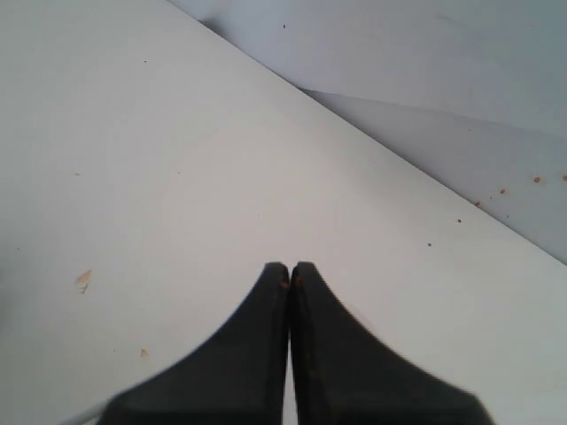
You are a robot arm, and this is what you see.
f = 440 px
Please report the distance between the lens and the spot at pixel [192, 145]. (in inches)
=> 17.7 inches
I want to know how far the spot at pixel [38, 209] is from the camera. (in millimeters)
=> 366 millimeters
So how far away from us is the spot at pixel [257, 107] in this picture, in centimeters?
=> 51.6 centimeters
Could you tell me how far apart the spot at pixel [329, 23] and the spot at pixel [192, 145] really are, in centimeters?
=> 20.0 centimeters
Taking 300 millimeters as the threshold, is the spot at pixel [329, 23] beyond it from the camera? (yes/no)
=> yes
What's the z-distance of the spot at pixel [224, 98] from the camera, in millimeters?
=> 517 millimeters
